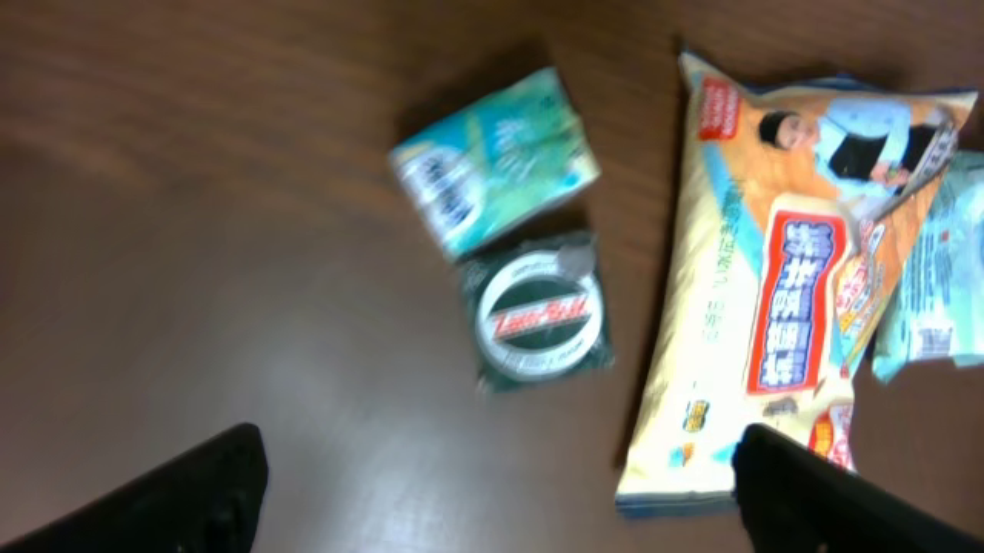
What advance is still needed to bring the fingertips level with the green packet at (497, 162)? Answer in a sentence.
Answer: Measured along the approach axis, the fingertips are short of the green packet at (497, 162) by 5.2 inches.
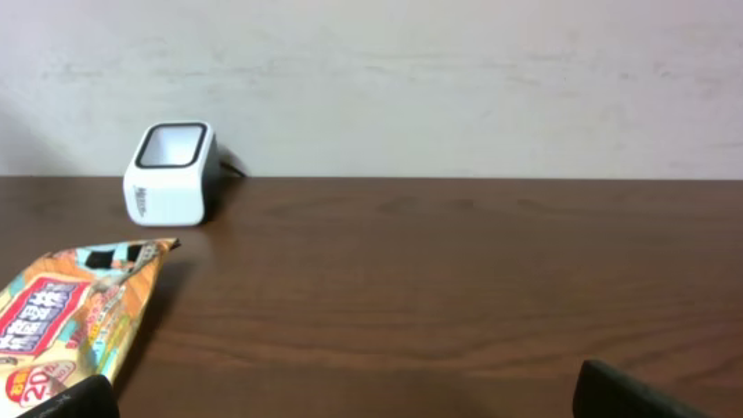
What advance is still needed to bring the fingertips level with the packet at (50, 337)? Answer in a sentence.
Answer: Measured along the approach axis, the fingertips are short of the packet at (50, 337) by 6.9 inches.
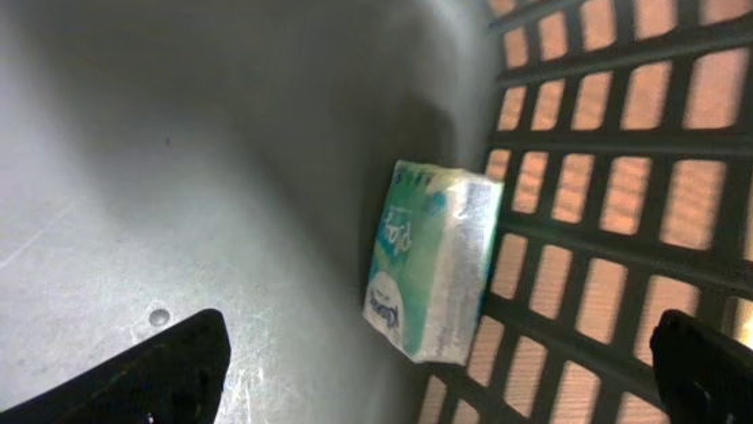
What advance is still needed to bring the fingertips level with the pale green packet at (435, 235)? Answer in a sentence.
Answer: Measured along the approach axis, the fingertips are short of the pale green packet at (435, 235) by 2.8 inches.
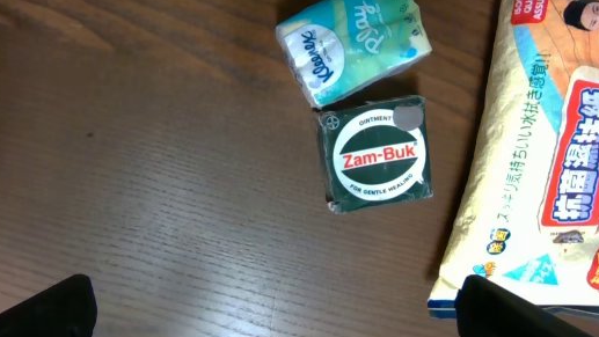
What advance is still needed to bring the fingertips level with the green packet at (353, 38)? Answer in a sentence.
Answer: Measured along the approach axis, the fingertips are short of the green packet at (353, 38) by 5.6 inches.
